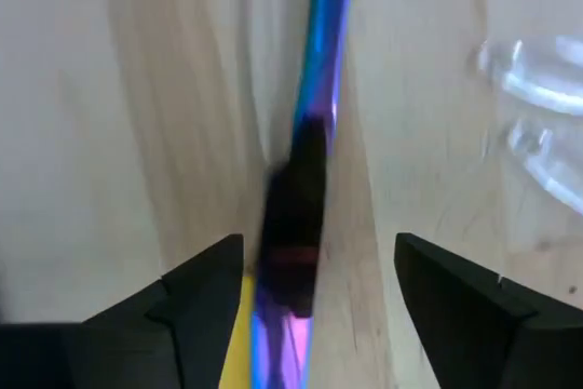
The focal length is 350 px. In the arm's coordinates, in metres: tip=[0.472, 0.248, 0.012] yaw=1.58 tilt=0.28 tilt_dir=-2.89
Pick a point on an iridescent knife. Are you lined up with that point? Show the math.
Iridescent knife: pixel (293, 216)
Spot straight below the gripper: (328, 242)
Error right in the image ≈ -0.013 m
Error up in the image ≈ 0.009 m
Image right, in the arm's axes = (cos(yaw), sin(yaw)) = (cos(1.58), sin(1.58)) = (-0.009, 1.000)
Image up, in the arm's axes = (-sin(yaw), cos(yaw)) = (-1.000, -0.009)
Move = error right × image right + error up × image up = -0.013 × (-0.009, 1.000) + 0.009 × (-1.000, -0.009) = (-0.009, -0.013) m
Goal = tip + move = (0.472, 0.248) + (-0.009, -0.013) = (0.463, 0.235) m
Length of the move = √((-0.009)² + (-0.013)²) = 0.016 m
Lined up (within 0.02 m)? 0.016 < 0.02, so yes
